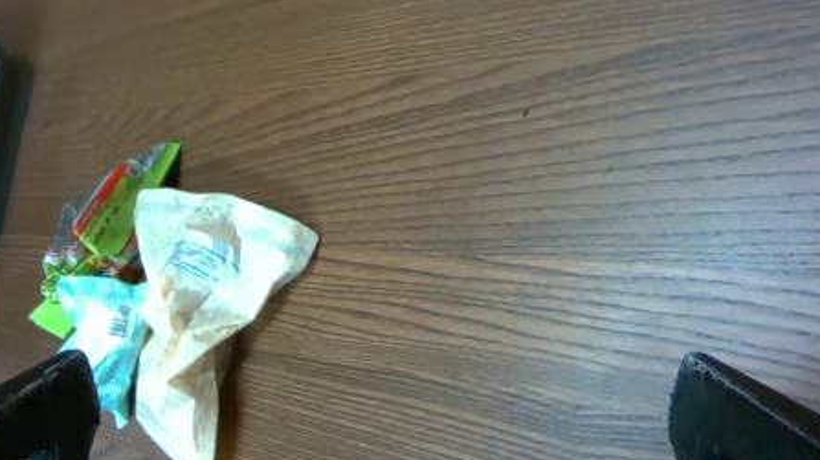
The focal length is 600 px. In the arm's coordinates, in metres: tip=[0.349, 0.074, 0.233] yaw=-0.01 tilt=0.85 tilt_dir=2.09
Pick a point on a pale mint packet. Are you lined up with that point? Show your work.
Pale mint packet: at (101, 303)
Going straight down, the gripper lands at: (624, 353)
Error right in the picture: about -0.345 m
Error up in the picture: about 0.030 m
Picture right, in the arm's axes = (cos(yaw), sin(yaw)) = (cos(-0.01), sin(-0.01)) = (1.000, -0.010)
Picture up, in the arm's axes = (-sin(yaw), cos(yaw)) = (0.010, 1.000)
Move = error right * picture right + error up * picture up = -0.345 * (1.000, -0.010) + 0.030 * (0.010, 1.000) = (-0.345, 0.033) m
Goal = tip + move = (0.349, 0.074) + (-0.345, 0.033) = (0.004, 0.107) m
Distance to move = sqrt((-0.345)^2 + 0.033^2) = 0.347 m
Lined up (within 0.02 m)? 0.347 >= 0.02, so no
